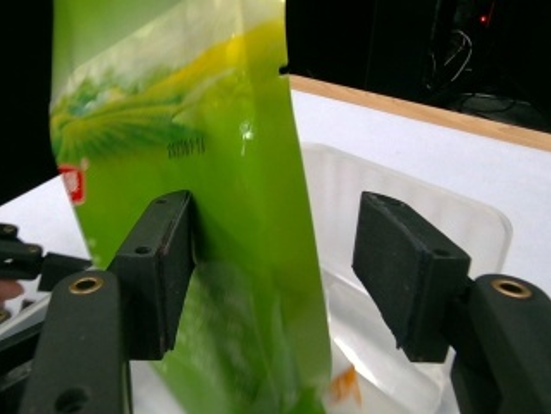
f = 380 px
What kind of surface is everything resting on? A white tabletop with a wood-coloured edge
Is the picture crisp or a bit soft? A bit soft and grainy
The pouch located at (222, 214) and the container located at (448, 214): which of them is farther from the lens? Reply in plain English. Looks like the container.
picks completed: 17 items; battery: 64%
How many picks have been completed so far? 17 items have been picked so far.
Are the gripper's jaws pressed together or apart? The gripper's jaws are apart, with a wide gap between them.
